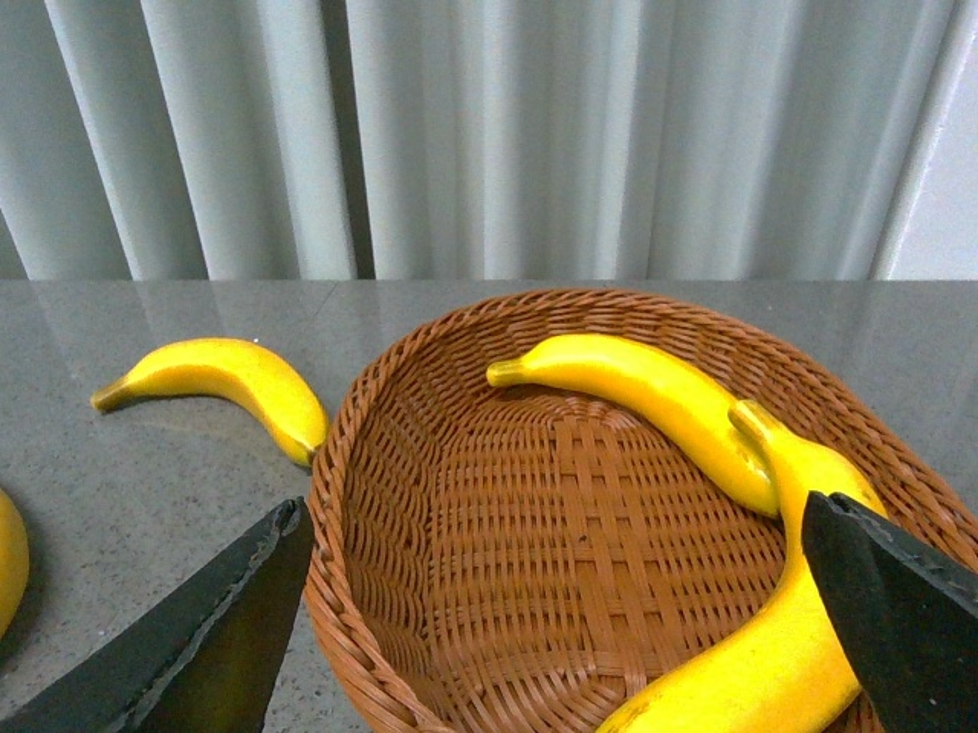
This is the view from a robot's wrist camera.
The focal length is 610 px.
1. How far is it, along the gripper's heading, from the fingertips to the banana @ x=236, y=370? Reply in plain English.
Around 267 mm forward.
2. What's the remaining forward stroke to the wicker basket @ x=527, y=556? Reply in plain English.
Around 127 mm to go.
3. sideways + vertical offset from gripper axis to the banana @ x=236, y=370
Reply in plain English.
The gripper should go 174 mm left and 126 mm down.
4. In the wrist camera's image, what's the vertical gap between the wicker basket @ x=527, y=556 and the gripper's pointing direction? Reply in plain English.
Shift 146 mm down to line up.
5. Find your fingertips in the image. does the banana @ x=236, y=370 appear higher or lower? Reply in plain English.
In the image, the banana @ x=236, y=370 appears higher than the fingertips.
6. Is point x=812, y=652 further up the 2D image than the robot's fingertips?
No.
